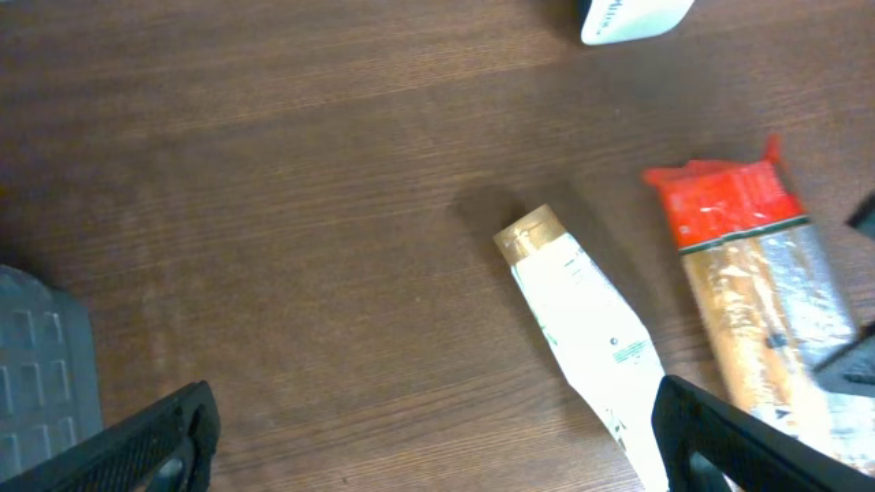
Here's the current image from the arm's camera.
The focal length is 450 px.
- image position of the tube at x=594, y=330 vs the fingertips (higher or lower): higher
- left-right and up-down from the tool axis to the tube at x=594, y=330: right by 10.7 cm, down by 11.4 cm
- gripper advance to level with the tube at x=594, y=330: 17.9 cm
